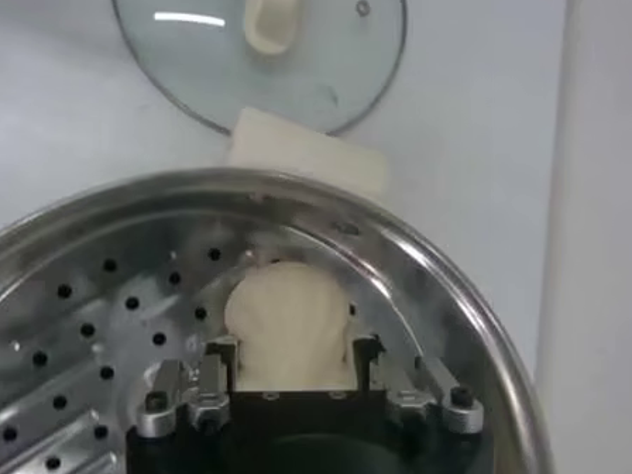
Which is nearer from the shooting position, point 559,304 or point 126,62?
point 126,62

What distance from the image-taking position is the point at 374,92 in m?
0.466

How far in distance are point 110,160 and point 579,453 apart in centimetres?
51.9

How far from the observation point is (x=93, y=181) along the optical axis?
37.2cm

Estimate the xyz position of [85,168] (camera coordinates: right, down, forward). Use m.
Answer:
(-0.192, -0.057, 0.370)

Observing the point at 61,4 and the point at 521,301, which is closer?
the point at 61,4

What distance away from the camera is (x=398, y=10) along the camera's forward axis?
1.596 feet

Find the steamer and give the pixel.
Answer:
(28, 257)

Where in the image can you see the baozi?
[285,319]

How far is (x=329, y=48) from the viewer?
18.03 inches

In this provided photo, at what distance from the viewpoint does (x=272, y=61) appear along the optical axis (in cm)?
43.6

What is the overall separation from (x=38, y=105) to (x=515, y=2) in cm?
51.8

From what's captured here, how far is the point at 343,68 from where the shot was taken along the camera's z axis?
0.460 meters

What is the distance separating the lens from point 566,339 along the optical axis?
0.513 metres

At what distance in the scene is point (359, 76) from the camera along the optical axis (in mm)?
464

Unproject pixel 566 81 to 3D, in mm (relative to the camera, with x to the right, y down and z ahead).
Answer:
(290, -182, 570)

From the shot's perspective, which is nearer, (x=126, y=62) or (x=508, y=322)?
(x=126, y=62)

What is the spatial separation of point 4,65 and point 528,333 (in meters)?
0.555

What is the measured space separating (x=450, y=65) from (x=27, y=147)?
1.379ft
